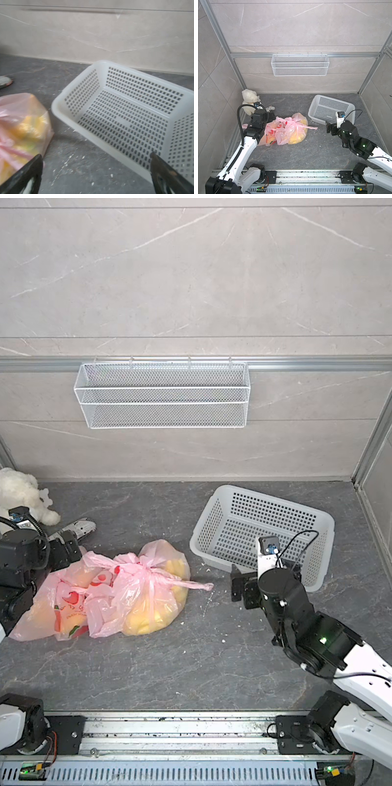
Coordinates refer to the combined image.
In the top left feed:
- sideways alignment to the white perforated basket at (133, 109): 12.3 centimeters right
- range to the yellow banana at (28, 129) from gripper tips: 23.6 centimeters
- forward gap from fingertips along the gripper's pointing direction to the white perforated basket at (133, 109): 27.0 centimeters
